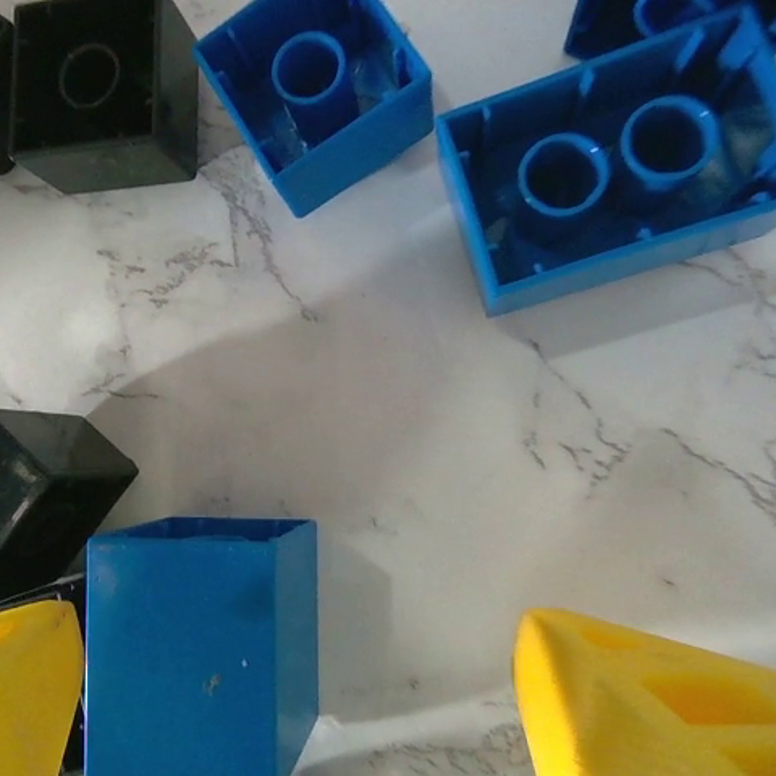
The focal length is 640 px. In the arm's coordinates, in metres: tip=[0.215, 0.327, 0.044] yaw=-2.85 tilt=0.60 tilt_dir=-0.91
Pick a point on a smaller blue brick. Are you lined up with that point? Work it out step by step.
Smaller blue brick: at (202, 621)
Where the gripper would land if lowered vertically: (312, 624)
Offset right in the picture ≈ -0.015 m
Offset up in the picture ≈ 0.001 m
Picture right, in the arm's axes = (cos(yaw), sin(yaw)) = (cos(-2.85), sin(-2.85)) = (-0.958, -0.287)
Picture up, in the arm's axes = (-sin(yaw), cos(yaw)) = (0.287, -0.958)
Move = offset right × picture right + offset up × picture up = -0.015 × (-0.958, -0.287) + 0.001 × (0.287, -0.958) = (0.015, 0.003) m
Target = tip + move = (0.215, 0.327) + (0.015, 0.003) = (0.230, 0.330) m
Distance to move = √(0.015² + 0.003²) = 0.015 m
Lined up (within 0.02 m)? 0.015 < 0.02, so yes
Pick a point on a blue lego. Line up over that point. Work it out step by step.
Blue lego: at (320, 81)
Where the gripper would land if lowered vertically: (312, 624)
Offset right in the picture ≈ 0.001 m
Offset up in the picture ≈ 0.096 m
Picture right, in the arm's axes = (cos(yaw), sin(yaw)) = (cos(-2.85), sin(-2.85)) = (-0.958, -0.287)
Picture up, in the arm's axes = (-sin(yaw), cos(yaw)) = (0.287, -0.958)
Move = offset right × picture right + offset up × picture up = 0.001 × (-0.958, -0.287) + 0.096 × (0.287, -0.958) = (0.027, -0.092) m
Target = tip + move = (0.215, 0.327) + (0.027, -0.092) = (0.242, 0.235) m
Distance to move = √(0.027² + (-0.092)²) = 0.096 m
Lined up already (within 0.02 m)? 0.096 ≥ 0.02, so no
